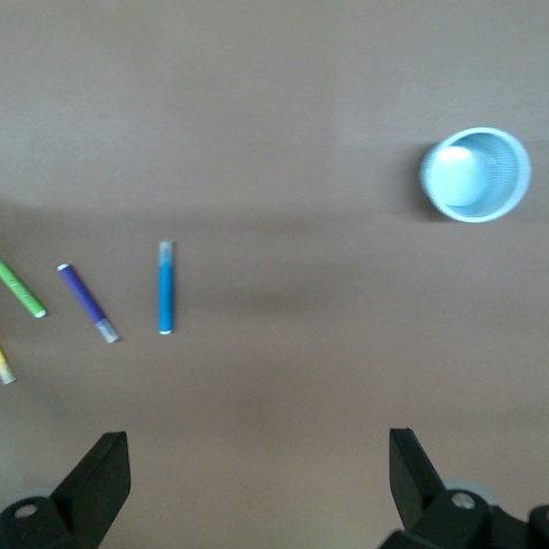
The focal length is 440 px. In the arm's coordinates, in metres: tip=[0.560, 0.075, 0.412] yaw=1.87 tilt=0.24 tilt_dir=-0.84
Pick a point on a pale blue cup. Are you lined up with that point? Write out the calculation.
Pale blue cup: at (475, 174)
Spot straight below the gripper: (346, 254)
Offset right in the image ≈ 0.145 m
Offset up in the image ≈ 0.096 m
Image right, in the arm's axes = (cos(yaw), sin(yaw)) = (cos(1.87), sin(1.87)) = (-0.295, 0.956)
Image up, in the arm's axes = (-sin(yaw), cos(yaw)) = (-0.956, -0.295)
Move = offset right × image right + offset up × image up = 0.145 × (-0.295, 0.956) + 0.096 × (-0.956, -0.295) = (-0.135, 0.110) m
Target = tip + move = (0.560, 0.075) + (-0.135, 0.110) = (0.425, 0.185) m
Distance to move = √((-0.135)² + 0.110²) = 0.174 m
Lined up (within 0.02 m)? 0.174 ≥ 0.02, so no
